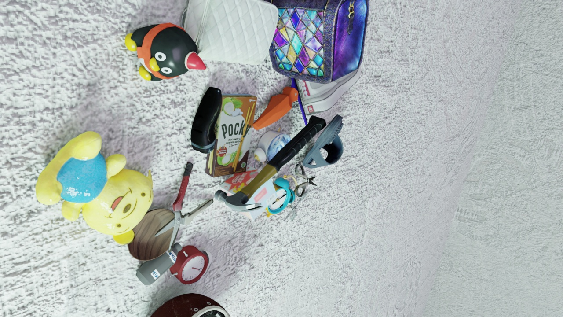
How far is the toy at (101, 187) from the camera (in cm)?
71.5
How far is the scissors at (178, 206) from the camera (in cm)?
89.4
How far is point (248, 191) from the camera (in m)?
0.957
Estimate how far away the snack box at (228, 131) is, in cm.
93.2
